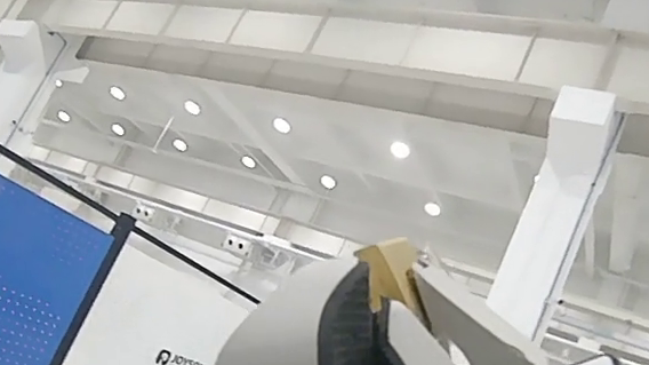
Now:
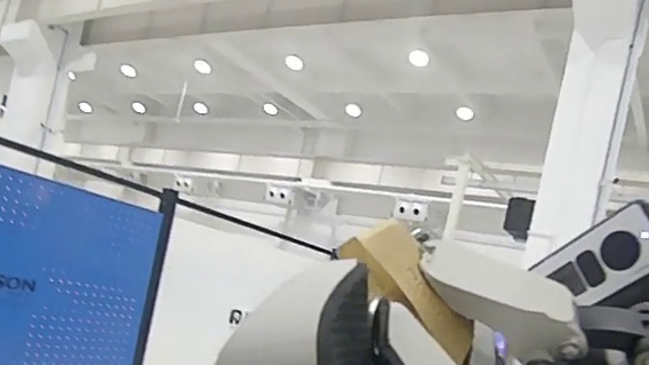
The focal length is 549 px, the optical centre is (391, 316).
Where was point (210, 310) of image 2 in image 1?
[135, 345]
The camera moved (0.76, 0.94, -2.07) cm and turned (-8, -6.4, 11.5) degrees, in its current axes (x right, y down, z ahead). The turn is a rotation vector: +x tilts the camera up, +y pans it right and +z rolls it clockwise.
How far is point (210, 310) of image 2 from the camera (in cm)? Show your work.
In image 1: (135, 345)
Lens distortion: small
Without the rotation = (135, 345) rotated by (8, 6.4, -11.5) degrees = (209, 311)
Shift in x = 209 - 210 = -1 px, too small to triangulate
Depth ~ 259.0 cm
